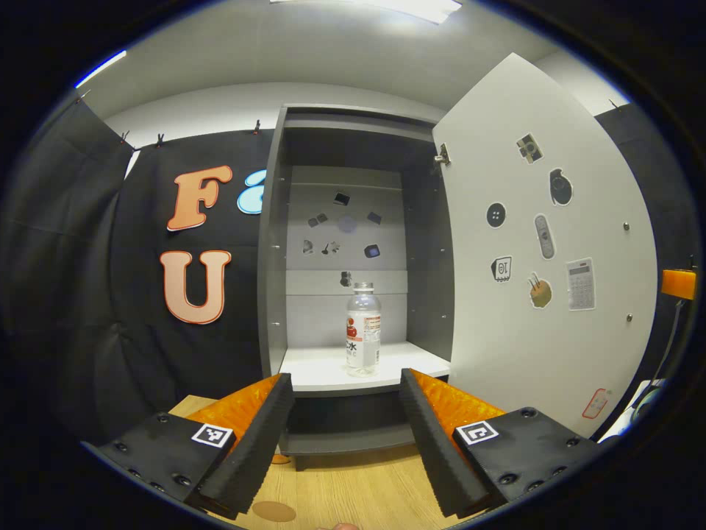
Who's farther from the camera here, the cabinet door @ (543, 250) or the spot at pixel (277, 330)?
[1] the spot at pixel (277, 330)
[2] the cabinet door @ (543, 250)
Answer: 1
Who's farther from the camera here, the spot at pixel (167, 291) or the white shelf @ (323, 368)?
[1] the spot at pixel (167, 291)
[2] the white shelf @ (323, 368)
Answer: 1
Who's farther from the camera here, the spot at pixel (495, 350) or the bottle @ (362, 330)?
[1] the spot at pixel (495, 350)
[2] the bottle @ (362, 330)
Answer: 2
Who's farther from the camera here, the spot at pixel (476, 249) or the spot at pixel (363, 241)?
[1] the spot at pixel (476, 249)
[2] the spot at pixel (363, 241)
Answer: 2
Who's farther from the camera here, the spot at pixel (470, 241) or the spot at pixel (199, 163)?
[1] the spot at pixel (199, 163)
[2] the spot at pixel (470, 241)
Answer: 1
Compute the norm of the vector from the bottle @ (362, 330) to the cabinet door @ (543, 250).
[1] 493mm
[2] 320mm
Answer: 2
